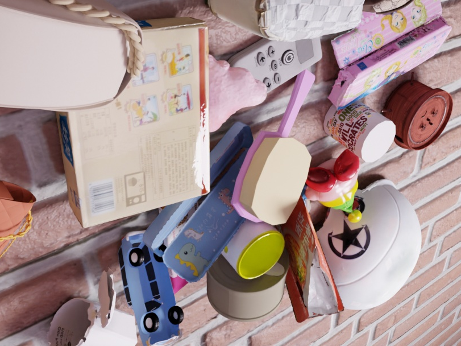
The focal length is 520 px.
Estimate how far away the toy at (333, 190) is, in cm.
89.5
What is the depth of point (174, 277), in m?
0.75
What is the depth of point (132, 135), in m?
0.54
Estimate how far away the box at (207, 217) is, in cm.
70.9
